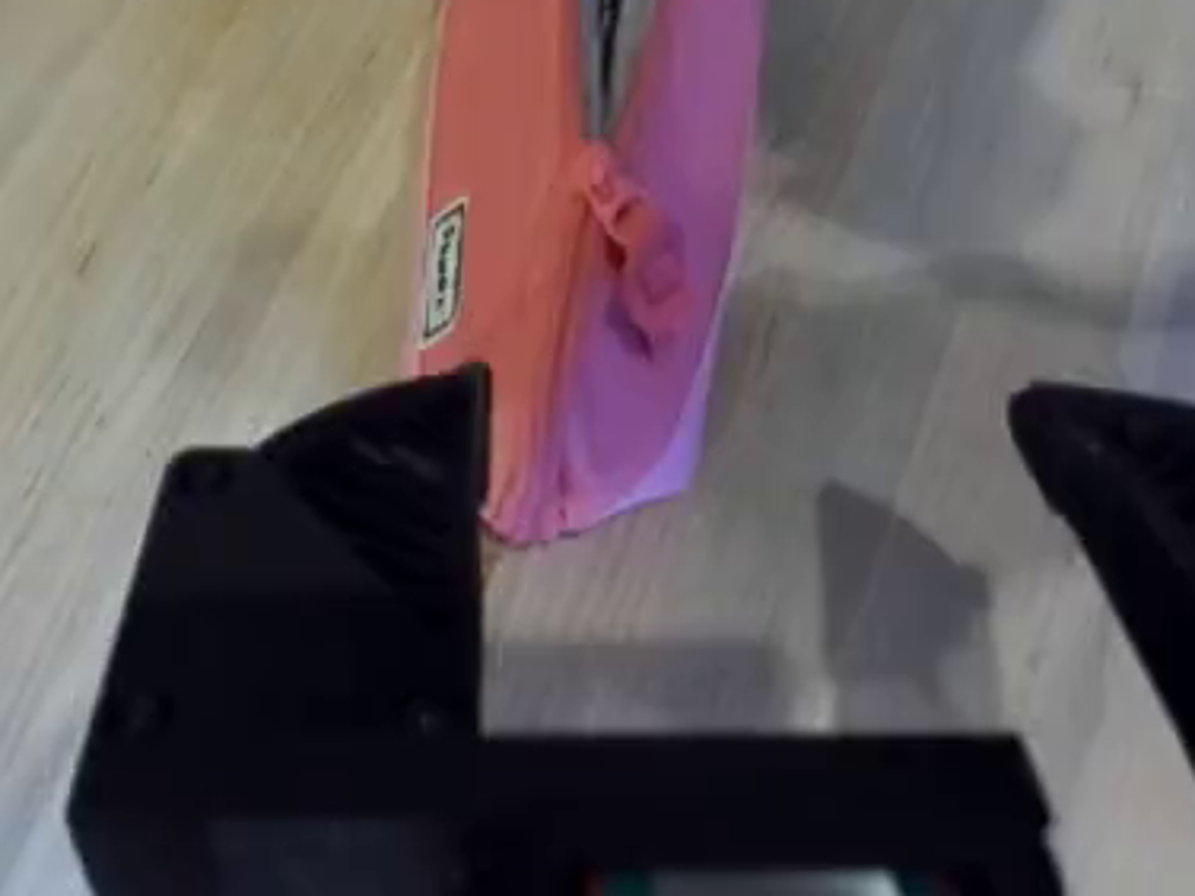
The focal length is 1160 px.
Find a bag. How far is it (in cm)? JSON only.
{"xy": [605, 4], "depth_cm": 26.3}
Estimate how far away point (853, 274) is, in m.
0.34
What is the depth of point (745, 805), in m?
0.09
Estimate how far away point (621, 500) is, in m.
0.30
